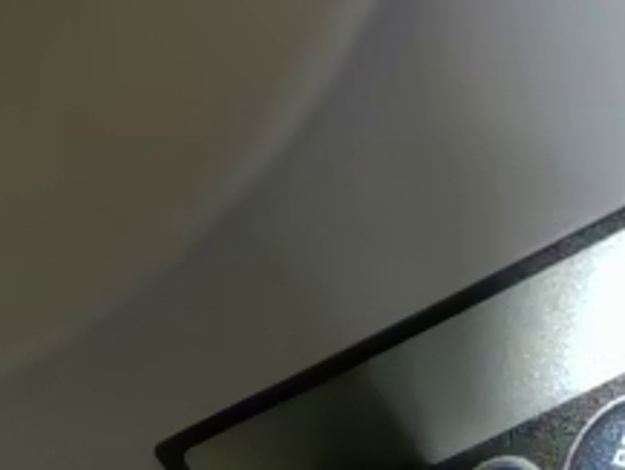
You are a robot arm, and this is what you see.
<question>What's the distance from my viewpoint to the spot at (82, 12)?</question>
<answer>7.0 centimeters</answer>
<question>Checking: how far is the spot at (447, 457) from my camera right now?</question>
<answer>9.0 centimeters</answer>
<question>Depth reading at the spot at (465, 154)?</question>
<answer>8.3 centimeters</answer>
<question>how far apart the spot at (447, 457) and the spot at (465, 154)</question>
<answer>3.0 centimeters</answer>
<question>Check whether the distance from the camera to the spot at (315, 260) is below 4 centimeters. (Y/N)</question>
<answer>N</answer>
